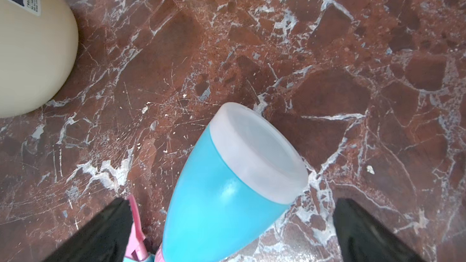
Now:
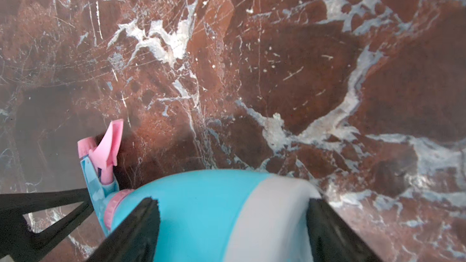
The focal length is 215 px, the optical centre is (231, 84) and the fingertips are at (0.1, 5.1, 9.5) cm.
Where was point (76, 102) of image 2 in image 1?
[30, 234]
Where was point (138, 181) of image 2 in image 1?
out of view
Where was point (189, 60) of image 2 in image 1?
[128, 185]
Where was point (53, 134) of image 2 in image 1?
out of view
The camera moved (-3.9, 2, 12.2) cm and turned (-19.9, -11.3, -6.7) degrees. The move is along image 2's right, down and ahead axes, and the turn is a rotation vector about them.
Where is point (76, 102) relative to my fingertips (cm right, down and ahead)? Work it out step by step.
Same point in image 1: (30, 234)
Lens distortion: small, but non-square pixels can throw off triangulation
Estimated depth ≈ 21.6 cm
Right of the camera = (x - centre x) × depth / focal length = (76 - 231) × 21.6 / 215 = -15.6 cm
Down from the camera = (y - centre y) × depth / focal length = (102 - 84) × 21.6 / 215 = 1.8 cm
From the fingertips = (right, down, depth) - fingertips = (-15.6, 1.8, 21.6) - (0.1, 5.1, 9.5) = (-15.7, -3.3, 12.1) cm
Would the fingertips close on that exact spot? no
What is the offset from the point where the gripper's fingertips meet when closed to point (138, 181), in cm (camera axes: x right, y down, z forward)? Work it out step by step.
Same point in image 1: out of view, so can't triangulate
Estimated depth ≈ 19.2 cm
Right of the camera ≈ -8.3 cm
Down from the camera ≈ 8.1 cm
From the fingertips = (right, down, depth) - fingertips = (-8.3, 8.1, 19.2) - (0.1, 5.1, 9.5) = (-8.4, 3.0, 9.7) cm
Would the fingertips close on that exact spot? no
